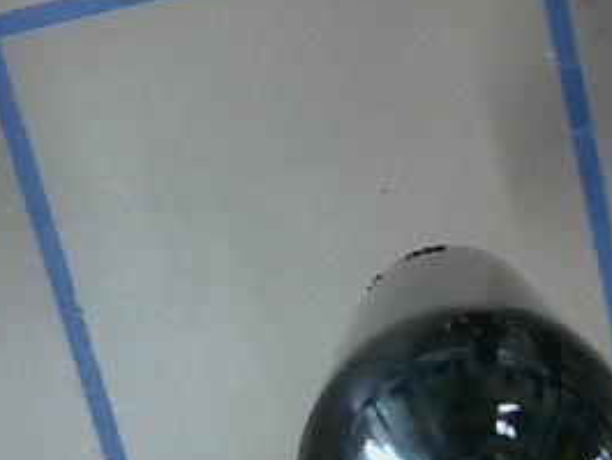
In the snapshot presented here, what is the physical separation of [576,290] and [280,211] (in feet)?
0.455

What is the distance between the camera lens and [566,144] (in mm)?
463

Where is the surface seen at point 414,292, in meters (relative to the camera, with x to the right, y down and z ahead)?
(0.026, 0.015, 0.256)

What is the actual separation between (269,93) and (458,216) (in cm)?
10.0

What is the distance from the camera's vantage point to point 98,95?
47.9 centimetres

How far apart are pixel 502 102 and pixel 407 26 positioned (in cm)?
5.3

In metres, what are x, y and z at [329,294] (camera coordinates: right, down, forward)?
(0.011, 0.029, 0.489)

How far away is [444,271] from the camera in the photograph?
290mm

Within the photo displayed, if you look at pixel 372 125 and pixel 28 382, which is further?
pixel 28 382

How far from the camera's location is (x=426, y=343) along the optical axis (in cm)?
20.5

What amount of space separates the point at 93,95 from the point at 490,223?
0.184 meters

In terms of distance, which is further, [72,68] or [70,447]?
[70,447]

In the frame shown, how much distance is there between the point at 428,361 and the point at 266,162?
28.6 cm

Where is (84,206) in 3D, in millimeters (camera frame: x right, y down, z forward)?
(-98, -11, 491)

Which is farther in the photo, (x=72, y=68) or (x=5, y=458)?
(x=5, y=458)

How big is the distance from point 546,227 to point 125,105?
194mm

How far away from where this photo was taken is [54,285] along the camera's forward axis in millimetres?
500

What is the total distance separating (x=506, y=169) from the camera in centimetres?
46.8

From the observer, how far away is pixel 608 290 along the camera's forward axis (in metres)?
0.476

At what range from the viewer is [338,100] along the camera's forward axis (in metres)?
0.469

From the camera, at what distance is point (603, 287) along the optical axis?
18.75 inches
